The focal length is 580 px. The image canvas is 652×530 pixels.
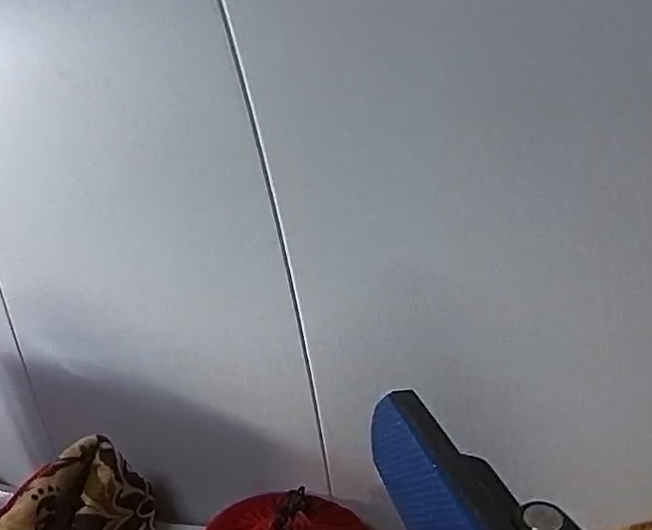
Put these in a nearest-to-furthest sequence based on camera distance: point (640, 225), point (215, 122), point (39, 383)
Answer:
point (640, 225)
point (215, 122)
point (39, 383)

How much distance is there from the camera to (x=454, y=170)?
460 millimetres

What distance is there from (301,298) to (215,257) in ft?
0.297

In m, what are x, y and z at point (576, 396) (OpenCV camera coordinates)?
(0.230, 0.115, 0.480)

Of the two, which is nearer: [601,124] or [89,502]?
[601,124]

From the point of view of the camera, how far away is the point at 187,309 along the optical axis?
568 millimetres

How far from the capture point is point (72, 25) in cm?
51.2

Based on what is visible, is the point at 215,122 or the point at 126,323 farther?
the point at 126,323

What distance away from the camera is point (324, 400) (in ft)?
1.813

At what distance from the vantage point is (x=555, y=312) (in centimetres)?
46.8

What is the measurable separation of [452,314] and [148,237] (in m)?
0.300

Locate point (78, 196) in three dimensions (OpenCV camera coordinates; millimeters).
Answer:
(-257, -72, 568)

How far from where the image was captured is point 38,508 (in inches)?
19.07

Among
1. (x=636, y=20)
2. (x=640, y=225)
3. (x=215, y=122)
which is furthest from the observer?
(x=215, y=122)

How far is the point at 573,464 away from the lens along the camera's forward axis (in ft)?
1.634

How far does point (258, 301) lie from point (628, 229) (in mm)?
338

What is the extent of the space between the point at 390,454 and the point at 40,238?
0.597m

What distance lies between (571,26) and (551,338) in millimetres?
249

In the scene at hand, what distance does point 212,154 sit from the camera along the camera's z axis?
51.3cm

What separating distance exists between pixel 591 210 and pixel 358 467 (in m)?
0.325

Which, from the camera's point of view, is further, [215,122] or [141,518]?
[141,518]

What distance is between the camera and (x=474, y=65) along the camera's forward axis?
0.431m

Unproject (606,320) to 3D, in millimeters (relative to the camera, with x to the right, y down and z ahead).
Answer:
(243, 48, 456)
